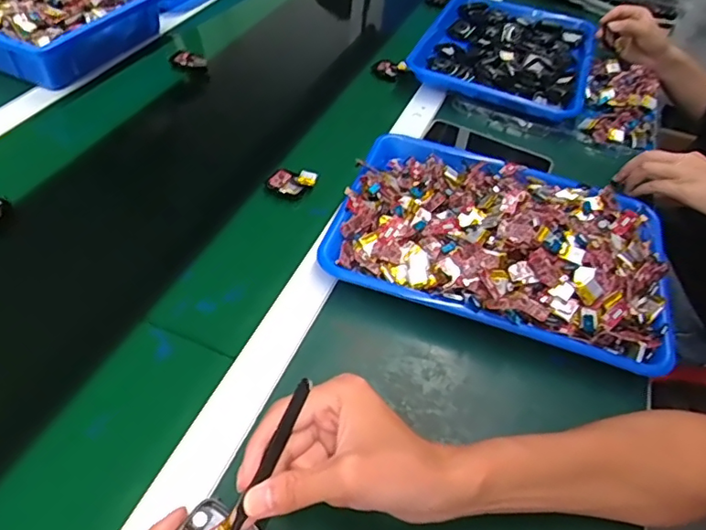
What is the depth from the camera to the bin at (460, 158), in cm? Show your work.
Edges: (329, 225), (675, 335)
Physical size parallel to the image plane ≈ 37.2 cm
Size in pixels = √((675 - 329)² + (335 - 225)²) = 363 px
Focal length ≈ 560 px
Distance from the camera = focal length · physical size / size in pixels = 560 · 37.2 / 363 = 57.4 cm
